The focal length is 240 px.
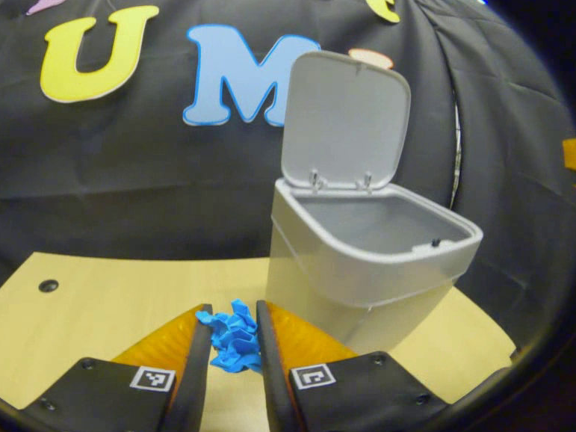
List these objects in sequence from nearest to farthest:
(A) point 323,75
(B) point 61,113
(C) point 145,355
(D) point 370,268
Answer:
(C) point 145,355 → (D) point 370,268 → (A) point 323,75 → (B) point 61,113

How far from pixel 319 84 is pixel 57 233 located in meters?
0.787

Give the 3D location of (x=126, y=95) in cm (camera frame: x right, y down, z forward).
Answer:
(-37.2, -33.8, 41.1)

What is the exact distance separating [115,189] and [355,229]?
1.885ft

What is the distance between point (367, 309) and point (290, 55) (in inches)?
27.04

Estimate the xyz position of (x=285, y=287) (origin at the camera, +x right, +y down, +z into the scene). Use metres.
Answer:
(0.001, 0.105, 0.301)

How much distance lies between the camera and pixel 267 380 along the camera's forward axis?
7.5 centimetres

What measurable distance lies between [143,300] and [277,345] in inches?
16.88

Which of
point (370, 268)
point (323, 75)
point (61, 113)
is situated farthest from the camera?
point (61, 113)

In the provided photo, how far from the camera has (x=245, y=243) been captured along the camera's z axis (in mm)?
722

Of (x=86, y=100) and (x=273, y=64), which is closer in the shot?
(x=86, y=100)

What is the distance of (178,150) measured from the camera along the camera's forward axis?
20.81 inches

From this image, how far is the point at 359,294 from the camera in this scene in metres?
0.182

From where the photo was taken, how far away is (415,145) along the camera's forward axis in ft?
2.305

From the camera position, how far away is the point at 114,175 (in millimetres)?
481

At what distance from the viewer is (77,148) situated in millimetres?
404

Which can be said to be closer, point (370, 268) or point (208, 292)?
point (370, 268)

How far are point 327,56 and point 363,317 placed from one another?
0.327m

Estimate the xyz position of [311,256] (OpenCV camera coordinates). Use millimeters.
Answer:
(23, 42, 219)

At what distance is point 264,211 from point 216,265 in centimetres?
23.1

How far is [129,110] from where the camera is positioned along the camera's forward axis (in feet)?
1.418

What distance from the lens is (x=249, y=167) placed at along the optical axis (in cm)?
62.5

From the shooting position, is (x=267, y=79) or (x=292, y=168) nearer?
(x=292, y=168)
